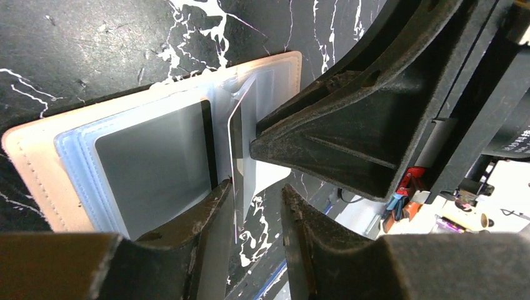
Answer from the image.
Operator: Test item: indicate whether the beige cover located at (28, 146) is located left or right of the gripper. Reply in plain English.
Robot: Pretty sure it's left.
